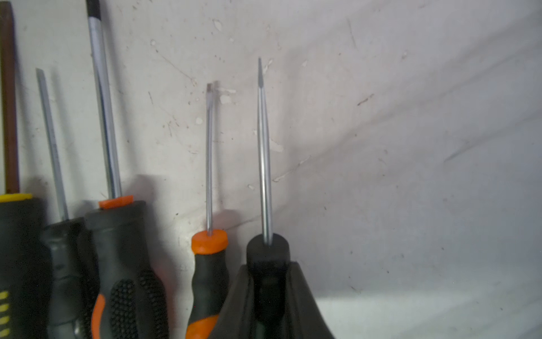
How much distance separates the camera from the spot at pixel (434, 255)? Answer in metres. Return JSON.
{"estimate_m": 0.11}
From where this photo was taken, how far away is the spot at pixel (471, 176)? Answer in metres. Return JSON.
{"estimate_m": 0.10}
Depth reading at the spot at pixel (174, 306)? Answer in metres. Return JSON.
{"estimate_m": 0.11}
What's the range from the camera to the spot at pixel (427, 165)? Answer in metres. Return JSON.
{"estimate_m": 0.10}
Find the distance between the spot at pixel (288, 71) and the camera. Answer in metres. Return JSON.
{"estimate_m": 0.10}
